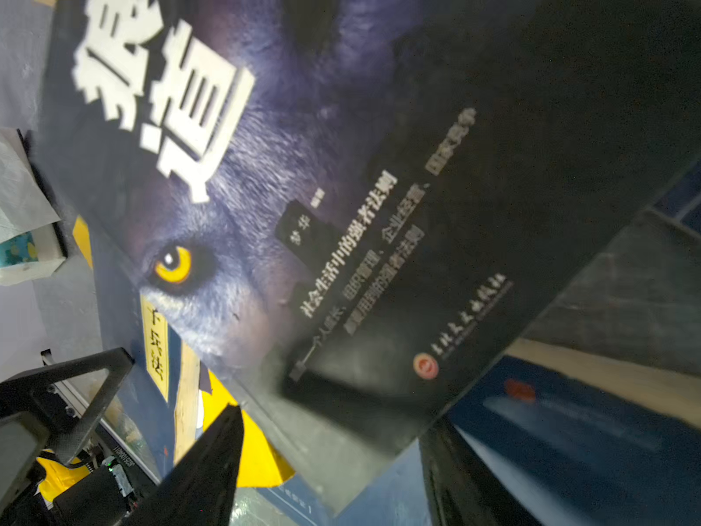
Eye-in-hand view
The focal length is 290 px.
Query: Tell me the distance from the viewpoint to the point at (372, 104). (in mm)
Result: Around 71 mm.
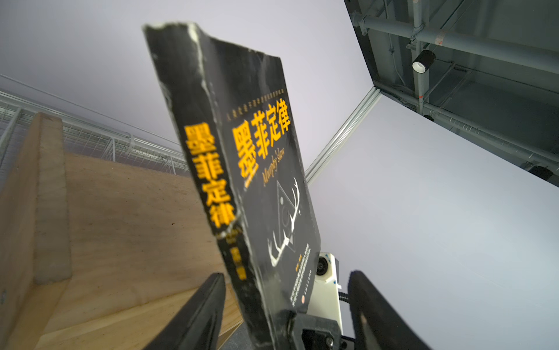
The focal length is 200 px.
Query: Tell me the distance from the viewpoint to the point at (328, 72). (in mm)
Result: Around 614 mm.
